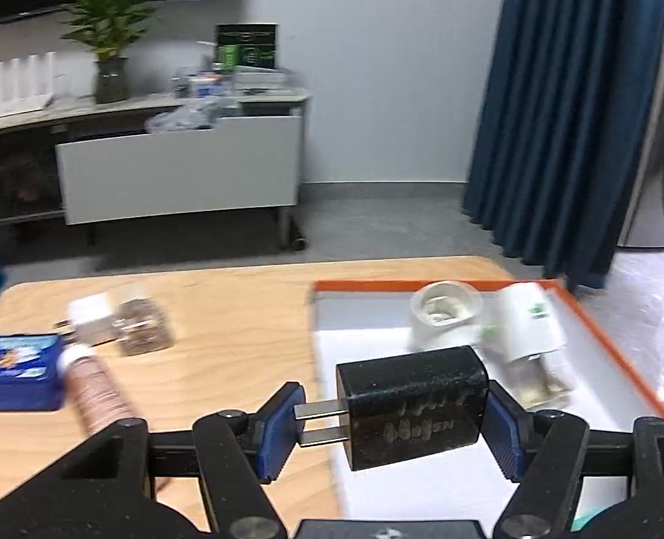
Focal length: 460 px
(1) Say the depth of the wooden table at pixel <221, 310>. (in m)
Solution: About 0.412m.
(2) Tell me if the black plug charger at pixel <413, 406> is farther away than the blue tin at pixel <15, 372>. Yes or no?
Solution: No.
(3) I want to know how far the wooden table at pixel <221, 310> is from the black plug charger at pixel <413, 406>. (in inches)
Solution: About 12.4in.
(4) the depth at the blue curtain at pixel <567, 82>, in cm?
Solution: About 109.6cm.
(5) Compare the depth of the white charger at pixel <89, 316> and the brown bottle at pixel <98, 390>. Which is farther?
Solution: The white charger.
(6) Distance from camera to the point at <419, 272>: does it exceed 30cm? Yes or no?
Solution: Yes.
